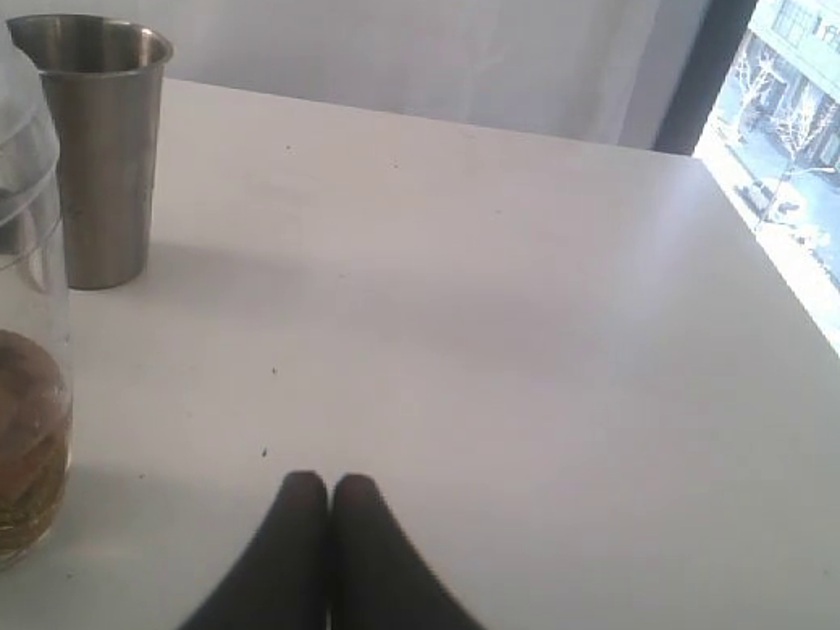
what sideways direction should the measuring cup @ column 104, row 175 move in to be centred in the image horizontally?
right
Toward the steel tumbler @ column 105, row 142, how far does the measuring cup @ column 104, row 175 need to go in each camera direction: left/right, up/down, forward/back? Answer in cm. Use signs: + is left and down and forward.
-0.4, -1.3, -1.3
